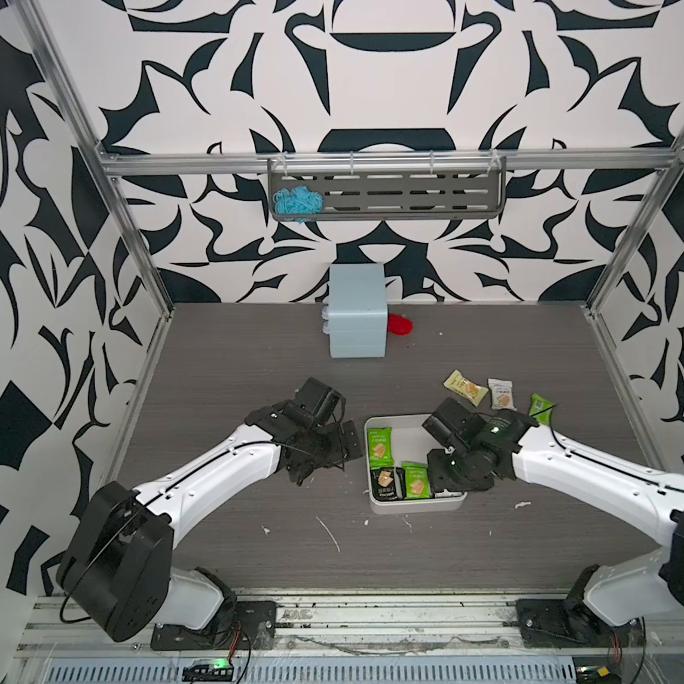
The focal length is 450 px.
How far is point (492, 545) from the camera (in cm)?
84.0
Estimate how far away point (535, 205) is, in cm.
104.5
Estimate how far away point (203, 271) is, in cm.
118.3
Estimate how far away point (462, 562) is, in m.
0.82
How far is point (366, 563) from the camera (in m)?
0.82
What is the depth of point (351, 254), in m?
1.14
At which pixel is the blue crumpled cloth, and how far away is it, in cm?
(299, 203), 92.5 cm
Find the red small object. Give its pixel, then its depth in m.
(398, 325), 1.175 m
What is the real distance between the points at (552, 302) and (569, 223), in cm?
23.7
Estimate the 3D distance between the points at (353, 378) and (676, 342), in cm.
70.0
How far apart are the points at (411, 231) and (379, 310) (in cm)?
24.8
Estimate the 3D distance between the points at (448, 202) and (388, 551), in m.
0.70
